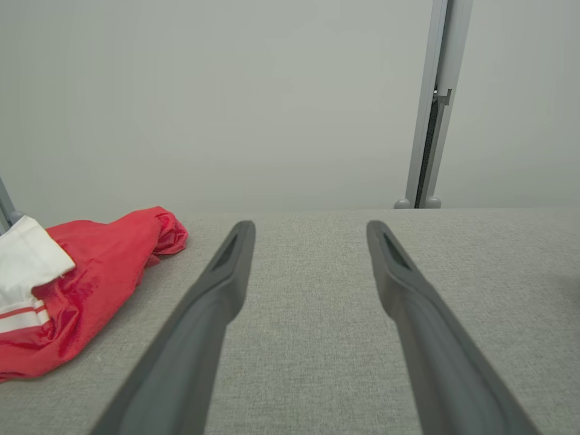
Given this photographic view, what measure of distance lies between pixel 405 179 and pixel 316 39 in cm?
36.9

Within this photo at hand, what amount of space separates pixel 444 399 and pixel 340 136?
646 mm

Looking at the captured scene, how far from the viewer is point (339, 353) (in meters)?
0.215

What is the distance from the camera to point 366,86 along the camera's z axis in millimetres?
606

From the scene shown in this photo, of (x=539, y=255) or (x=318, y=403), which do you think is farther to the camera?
(x=539, y=255)

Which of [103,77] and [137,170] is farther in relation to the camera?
[137,170]

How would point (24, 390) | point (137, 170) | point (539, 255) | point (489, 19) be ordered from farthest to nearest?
1. point (137, 170)
2. point (489, 19)
3. point (539, 255)
4. point (24, 390)

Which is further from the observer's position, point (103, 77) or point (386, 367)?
point (103, 77)

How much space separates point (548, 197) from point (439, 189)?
29.7cm

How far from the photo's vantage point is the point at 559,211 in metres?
0.394

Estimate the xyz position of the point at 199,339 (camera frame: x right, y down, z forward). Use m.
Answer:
(-0.020, 0.027, 0.067)

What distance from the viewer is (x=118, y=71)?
60.6 centimetres

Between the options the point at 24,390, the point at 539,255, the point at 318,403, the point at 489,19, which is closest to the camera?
the point at 318,403

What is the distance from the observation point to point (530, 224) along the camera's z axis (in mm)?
361

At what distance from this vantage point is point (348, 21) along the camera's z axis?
551mm

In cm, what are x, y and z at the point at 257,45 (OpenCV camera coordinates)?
(-6.4, -33.8, 57.8)

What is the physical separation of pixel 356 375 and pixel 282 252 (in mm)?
160

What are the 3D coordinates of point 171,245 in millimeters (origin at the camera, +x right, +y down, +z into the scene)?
(-132, 31, 346)

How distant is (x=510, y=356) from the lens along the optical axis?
0.198m

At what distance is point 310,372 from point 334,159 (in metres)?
0.541

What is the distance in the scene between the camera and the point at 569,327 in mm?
211

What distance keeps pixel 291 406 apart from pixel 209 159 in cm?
59.0

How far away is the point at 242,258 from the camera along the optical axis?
9.1 centimetres
